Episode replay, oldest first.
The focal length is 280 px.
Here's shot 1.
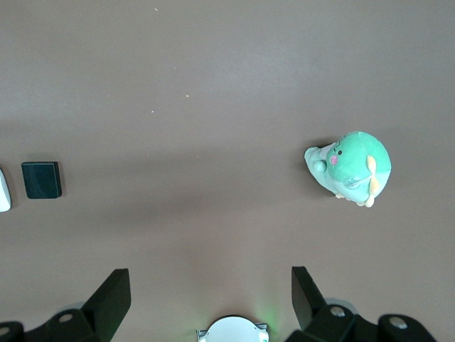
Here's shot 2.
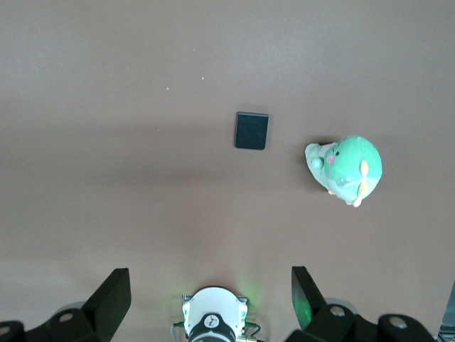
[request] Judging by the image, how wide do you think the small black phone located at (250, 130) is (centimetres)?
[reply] about 7.2 centimeters
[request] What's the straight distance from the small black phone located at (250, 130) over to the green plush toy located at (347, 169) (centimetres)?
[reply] about 23.4 centimeters
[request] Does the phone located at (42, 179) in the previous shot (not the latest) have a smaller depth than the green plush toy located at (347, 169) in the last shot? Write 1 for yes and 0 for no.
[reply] 0
